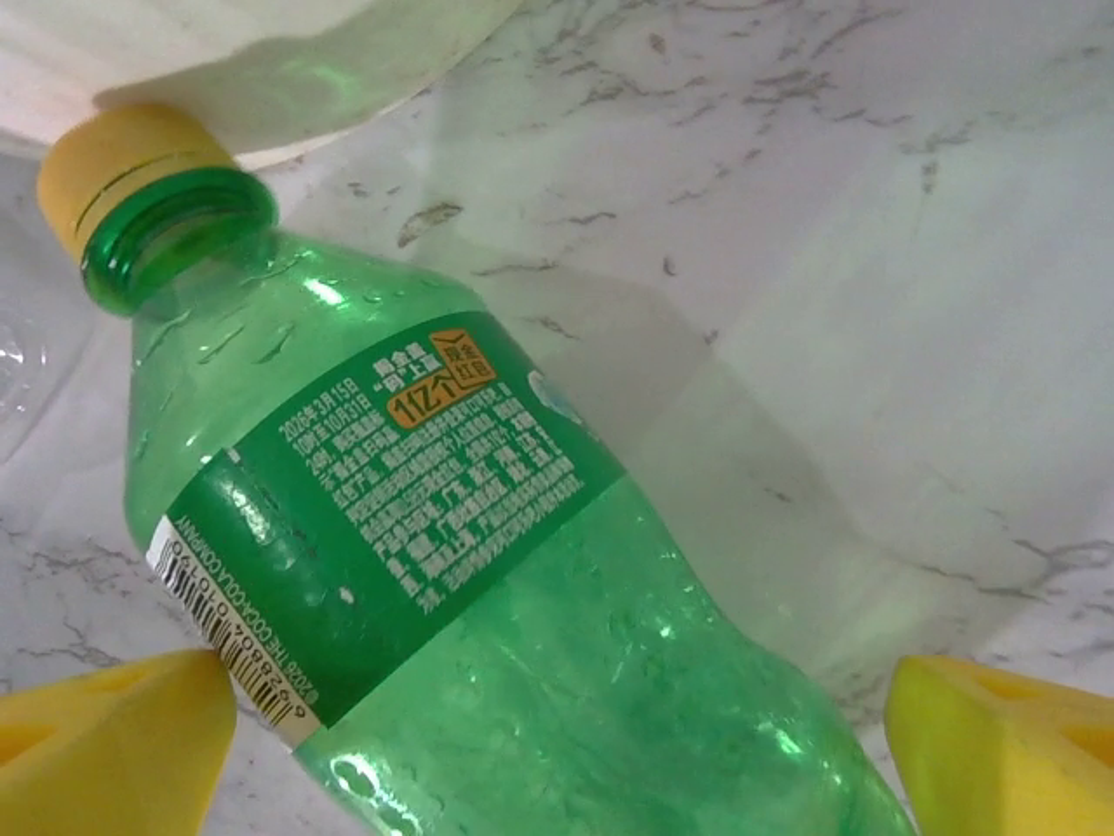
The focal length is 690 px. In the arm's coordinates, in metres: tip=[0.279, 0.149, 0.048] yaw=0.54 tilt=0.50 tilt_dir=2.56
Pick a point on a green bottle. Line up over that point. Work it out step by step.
Green bottle: pixel (436, 575)
Where the gripper would land: (561, 688)
Gap right in the image ≈ -0.010 m
Gap up in the image ≈ 0.019 m
Image right, in the arm's axes = (cos(yaw), sin(yaw)) = (cos(0.54), sin(0.54)) = (0.858, 0.514)
Image up, in the arm's axes = (-sin(yaw), cos(yaw)) = (-0.514, 0.858)
Move = gap right × image right + gap up × image up = -0.010 × (0.858, 0.514) + 0.019 × (-0.514, 0.858) = (-0.018, 0.011) m
Target = tip + move = (0.279, 0.149) + (-0.018, 0.011) = (0.261, 0.160) m
Length of the move = √((-0.018)² + 0.011²) = 0.021 m
Lined up to begin with (within 0.02 m)? 0.021 ≥ 0.02, so no
